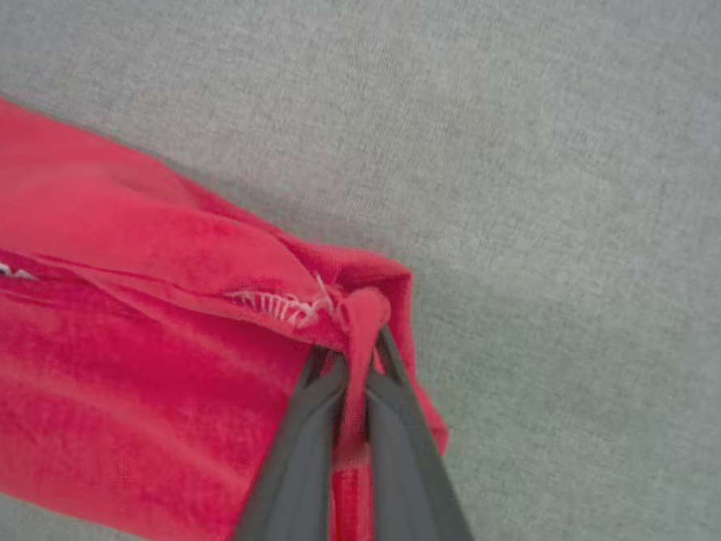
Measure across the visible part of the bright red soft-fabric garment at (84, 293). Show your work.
Real span: about 14.2 cm
Edge pixels: (6, 491), (140, 154)
Apparent span = sqrt((140 - 6)^2 + (491 - 154)^2) = 363 px
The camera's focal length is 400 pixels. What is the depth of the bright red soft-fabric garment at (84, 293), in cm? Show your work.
Distance from the camera = focal length * real span / apparent span = 400 * 14.2 / 363 = 15.6 cm
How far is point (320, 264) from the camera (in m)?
0.139
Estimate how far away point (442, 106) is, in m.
0.168
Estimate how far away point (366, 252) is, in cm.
14.4
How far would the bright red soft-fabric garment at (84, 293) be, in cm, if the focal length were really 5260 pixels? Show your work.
Distance from the camera = focal length * real span / apparent span = 5260 * 14.2 / 363 = 205.8 cm
